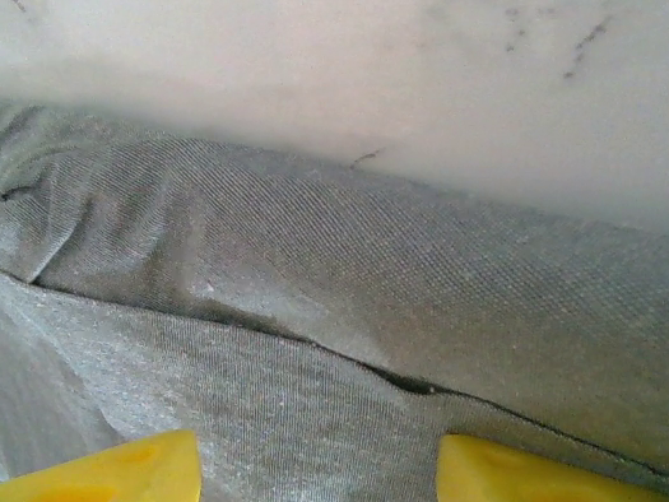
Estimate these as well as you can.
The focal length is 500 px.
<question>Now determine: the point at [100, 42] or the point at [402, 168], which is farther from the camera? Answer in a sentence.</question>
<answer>I think the point at [100, 42].</answer>
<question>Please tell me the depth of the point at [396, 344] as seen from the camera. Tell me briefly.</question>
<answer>Close to 8.4 centimetres.</answer>
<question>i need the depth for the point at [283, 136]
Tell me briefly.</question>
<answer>8.6 centimetres, roughly.</answer>
